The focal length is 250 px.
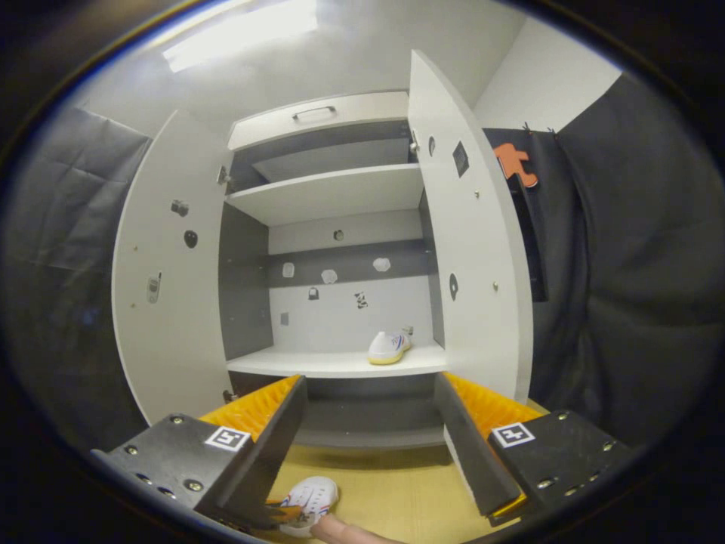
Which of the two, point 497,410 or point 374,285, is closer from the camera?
point 497,410

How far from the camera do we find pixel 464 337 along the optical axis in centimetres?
28.3

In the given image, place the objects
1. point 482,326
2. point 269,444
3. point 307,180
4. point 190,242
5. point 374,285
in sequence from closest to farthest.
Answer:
point 269,444
point 482,326
point 190,242
point 307,180
point 374,285

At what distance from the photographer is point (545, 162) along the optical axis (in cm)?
80.0

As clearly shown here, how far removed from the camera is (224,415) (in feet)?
0.267

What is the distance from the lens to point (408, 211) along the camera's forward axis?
2.443ft

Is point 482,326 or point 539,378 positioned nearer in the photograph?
point 482,326

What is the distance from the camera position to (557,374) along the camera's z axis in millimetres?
730

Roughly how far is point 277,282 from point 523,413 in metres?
0.774

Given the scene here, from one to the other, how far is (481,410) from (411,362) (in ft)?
1.220

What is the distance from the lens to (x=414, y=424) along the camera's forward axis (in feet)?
1.471

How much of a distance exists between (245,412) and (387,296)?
63.4 cm

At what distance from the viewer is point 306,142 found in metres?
0.580

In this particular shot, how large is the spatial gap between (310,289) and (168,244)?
469 mm

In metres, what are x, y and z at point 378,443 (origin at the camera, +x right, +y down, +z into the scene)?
(0.031, 0.401, 0.381)

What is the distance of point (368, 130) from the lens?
0.549m

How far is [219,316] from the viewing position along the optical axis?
0.463 m

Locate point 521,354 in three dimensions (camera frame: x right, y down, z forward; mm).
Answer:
(118, 69, 142)

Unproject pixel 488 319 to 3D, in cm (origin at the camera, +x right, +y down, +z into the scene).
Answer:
(12.1, 5.1, 20.6)

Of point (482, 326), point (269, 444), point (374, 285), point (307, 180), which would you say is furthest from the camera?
point (374, 285)

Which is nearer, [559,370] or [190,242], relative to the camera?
[190,242]

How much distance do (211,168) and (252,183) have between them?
216 millimetres

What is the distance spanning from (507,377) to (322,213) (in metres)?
0.688
